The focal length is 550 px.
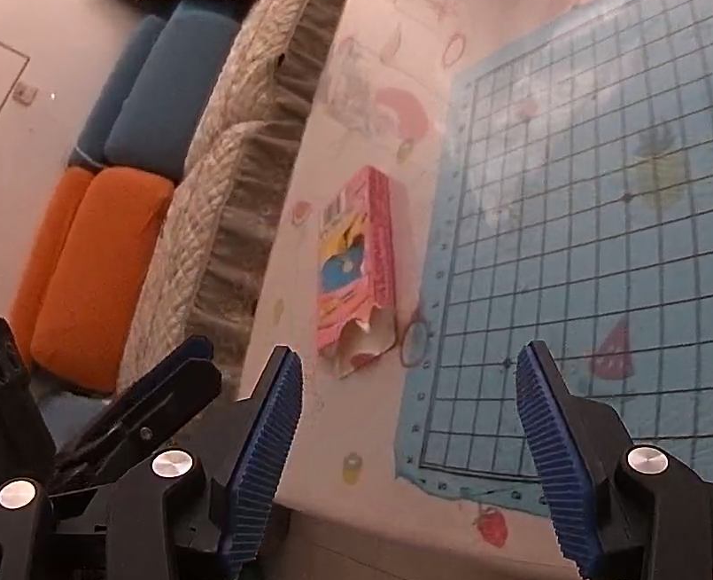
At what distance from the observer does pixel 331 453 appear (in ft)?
1.465

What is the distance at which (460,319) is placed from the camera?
371 mm

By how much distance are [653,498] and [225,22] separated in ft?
7.529

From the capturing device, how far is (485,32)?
0.460 meters

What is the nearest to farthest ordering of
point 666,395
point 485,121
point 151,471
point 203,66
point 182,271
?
1. point 151,471
2. point 666,395
3. point 485,121
4. point 182,271
5. point 203,66

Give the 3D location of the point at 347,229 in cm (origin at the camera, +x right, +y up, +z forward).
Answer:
(-0.8, 5.6, 50.6)

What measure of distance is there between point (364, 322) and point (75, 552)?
0.369 m

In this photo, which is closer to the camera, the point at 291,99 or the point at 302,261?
the point at 302,261

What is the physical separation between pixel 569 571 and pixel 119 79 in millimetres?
2256

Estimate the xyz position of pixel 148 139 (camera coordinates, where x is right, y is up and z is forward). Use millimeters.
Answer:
(-767, 524, 1824)

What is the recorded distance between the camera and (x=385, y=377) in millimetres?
421

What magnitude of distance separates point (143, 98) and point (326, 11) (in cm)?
82.7

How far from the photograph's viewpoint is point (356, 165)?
584 millimetres

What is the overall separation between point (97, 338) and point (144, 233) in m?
0.378

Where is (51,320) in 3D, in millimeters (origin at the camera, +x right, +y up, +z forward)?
(-999, -124, 1584)

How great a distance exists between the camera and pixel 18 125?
6.129 feet

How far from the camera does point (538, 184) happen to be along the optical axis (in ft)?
1.134

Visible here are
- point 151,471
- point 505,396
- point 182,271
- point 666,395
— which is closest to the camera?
point 151,471

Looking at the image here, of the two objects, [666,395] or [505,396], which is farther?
[505,396]

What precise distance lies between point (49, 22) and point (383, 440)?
248.1 cm

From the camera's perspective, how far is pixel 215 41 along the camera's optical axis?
1.948 metres

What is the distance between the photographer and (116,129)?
1.817m

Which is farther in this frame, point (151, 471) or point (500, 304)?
point (500, 304)
